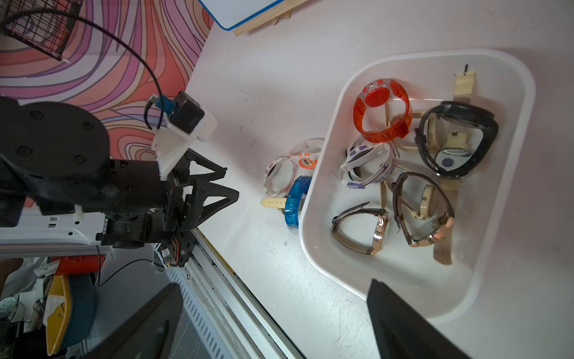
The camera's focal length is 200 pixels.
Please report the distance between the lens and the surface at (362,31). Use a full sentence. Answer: Along the camera's viewing axis, the surface at (362,31) is 33.8 centimeters out.
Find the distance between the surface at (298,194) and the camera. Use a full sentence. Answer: The image puts the surface at (298,194) at a depth of 27.4 centimeters.
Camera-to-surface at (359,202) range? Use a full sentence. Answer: Relative to the camera, the surface at (359,202) sits at a depth of 27.9 centimeters.
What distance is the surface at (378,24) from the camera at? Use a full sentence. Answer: Relative to the camera, the surface at (378,24) sits at a depth of 32.4 centimeters.
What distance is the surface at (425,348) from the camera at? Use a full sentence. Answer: The surface at (425,348) lies at roughly 6.7 centimeters from the camera.
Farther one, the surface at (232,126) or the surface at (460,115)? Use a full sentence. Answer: Between the surface at (232,126) and the surface at (460,115), the object deeper in the scene is the surface at (232,126).
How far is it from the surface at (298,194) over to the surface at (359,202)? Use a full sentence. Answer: The surface at (298,194) and the surface at (359,202) are 8.7 centimeters apart.
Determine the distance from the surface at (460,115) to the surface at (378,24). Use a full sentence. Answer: distance from the surface at (460,115) to the surface at (378,24) is roughly 21.7 centimeters
